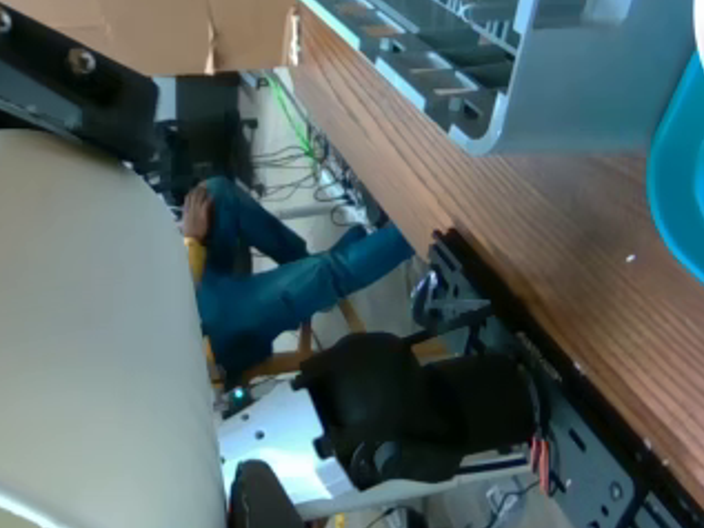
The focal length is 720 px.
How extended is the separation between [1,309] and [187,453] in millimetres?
23

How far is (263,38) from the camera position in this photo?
0.851 meters

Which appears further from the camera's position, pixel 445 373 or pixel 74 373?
pixel 445 373

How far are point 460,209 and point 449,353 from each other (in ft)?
0.371

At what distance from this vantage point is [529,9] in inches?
12.84

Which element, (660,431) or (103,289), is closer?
(103,289)

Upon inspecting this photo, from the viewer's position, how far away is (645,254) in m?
0.429

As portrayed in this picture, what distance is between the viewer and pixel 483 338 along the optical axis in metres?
0.536

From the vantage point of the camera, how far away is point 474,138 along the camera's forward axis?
37.8cm

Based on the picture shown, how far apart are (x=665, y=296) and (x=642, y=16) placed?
0.502ft

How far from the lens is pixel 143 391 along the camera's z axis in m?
0.068

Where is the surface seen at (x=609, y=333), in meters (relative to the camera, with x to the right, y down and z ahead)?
(0.149, 0.041, 0.464)

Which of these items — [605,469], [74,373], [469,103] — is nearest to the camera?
[74,373]

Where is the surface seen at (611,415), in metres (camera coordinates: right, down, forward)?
(0.150, 0.089, 0.465)

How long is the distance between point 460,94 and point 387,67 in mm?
52

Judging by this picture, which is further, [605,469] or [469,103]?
[605,469]

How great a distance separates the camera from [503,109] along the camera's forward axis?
1.155 ft

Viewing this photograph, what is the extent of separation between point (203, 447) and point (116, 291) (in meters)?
0.020

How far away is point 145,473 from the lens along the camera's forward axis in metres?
0.061

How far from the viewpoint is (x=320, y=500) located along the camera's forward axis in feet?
1.482

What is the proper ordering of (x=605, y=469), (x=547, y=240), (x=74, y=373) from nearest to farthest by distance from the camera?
1. (x=74, y=373)
2. (x=605, y=469)
3. (x=547, y=240)

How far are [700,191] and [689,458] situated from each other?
0.472 ft

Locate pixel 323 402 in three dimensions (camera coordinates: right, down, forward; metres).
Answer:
(-0.019, 0.082, 0.435)
